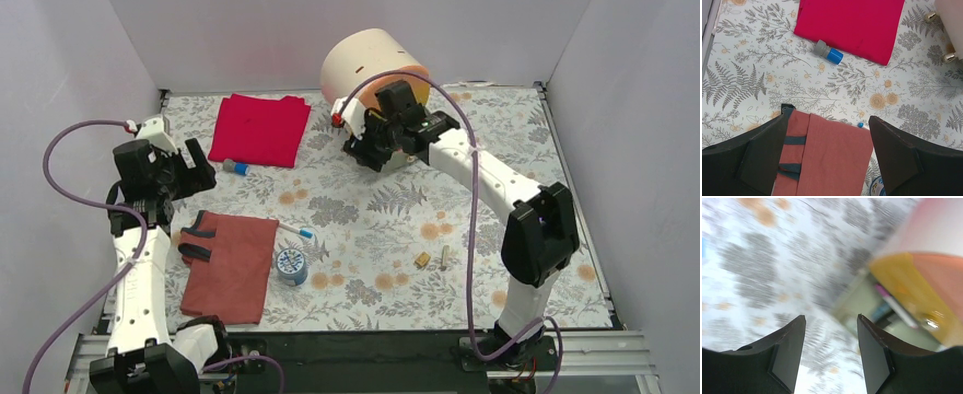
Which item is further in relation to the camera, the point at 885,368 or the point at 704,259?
the point at 704,259

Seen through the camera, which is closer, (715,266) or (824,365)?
(715,266)

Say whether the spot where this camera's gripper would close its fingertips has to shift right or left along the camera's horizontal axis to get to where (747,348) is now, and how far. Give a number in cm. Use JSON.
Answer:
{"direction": "left", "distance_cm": 3.7}

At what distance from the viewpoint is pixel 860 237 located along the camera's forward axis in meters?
0.325

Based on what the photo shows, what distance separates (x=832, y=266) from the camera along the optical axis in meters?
0.314

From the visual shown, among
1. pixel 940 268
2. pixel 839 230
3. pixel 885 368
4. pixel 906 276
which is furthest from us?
pixel 839 230

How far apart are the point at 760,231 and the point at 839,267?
0.157 metres

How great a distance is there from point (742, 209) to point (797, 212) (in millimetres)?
91

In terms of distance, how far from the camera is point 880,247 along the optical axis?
338mm

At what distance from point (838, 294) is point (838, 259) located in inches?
2.73

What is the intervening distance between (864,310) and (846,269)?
0.307ft

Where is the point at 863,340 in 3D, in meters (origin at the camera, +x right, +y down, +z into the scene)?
(0.023, 0.032, 0.121)

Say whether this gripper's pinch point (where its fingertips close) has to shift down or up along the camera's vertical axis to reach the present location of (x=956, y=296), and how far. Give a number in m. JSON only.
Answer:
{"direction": "up", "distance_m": 0.021}

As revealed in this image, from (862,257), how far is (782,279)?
16.5 centimetres

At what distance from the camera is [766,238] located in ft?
0.917

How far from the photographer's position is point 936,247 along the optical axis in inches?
5.97

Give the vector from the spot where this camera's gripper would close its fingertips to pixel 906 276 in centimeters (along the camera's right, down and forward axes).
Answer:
(8.9, -4.4, 4.1)

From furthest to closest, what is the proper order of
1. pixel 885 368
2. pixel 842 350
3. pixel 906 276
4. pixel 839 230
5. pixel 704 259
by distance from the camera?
pixel 842 350 → pixel 839 230 → pixel 704 259 → pixel 906 276 → pixel 885 368

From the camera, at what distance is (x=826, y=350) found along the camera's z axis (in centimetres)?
32.4

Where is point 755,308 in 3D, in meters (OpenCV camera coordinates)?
(-0.137, 0.019, 0.283)

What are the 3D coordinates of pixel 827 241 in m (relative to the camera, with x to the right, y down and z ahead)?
(-0.010, -0.108, 0.308)

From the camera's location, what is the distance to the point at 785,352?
0.086 metres

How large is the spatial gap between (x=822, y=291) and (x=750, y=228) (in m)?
0.166

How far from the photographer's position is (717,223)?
259 mm

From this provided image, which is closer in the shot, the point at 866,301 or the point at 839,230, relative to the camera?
the point at 839,230

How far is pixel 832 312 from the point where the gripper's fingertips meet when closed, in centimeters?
17.2

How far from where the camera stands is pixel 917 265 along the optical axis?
162mm
